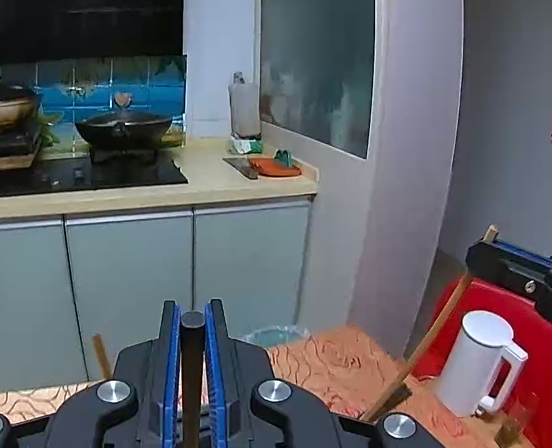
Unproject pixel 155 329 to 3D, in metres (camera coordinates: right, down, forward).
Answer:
(-0.373, 0.341, 1.212)

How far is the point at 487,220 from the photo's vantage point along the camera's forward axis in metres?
2.140

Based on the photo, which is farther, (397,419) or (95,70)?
(95,70)

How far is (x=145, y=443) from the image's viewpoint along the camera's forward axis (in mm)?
66

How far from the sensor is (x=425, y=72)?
949mm

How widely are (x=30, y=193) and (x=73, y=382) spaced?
66.7 cm

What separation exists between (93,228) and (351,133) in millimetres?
748

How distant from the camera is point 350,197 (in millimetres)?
1100

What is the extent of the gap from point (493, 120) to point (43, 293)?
229.9 centimetres

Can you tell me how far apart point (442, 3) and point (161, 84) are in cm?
106.4

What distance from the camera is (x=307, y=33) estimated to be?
1.206 meters

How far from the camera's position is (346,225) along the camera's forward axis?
112.9 cm

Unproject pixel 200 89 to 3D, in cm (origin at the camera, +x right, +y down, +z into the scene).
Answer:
(-28.7, -53.7, 153.3)

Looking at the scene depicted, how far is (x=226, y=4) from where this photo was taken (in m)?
1.443

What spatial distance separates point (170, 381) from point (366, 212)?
0.995m

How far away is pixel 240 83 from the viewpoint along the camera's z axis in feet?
5.039

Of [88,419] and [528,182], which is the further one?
[528,182]

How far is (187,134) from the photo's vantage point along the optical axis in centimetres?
158.4

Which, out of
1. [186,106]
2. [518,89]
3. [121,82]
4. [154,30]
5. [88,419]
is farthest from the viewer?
[518,89]

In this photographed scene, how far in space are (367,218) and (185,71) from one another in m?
0.933

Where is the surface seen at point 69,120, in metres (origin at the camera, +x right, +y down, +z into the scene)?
(-0.768, -0.401, 1.349)

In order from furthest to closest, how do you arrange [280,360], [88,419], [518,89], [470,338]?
1. [518,89]
2. [470,338]
3. [280,360]
4. [88,419]

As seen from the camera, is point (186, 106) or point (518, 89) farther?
point (518, 89)
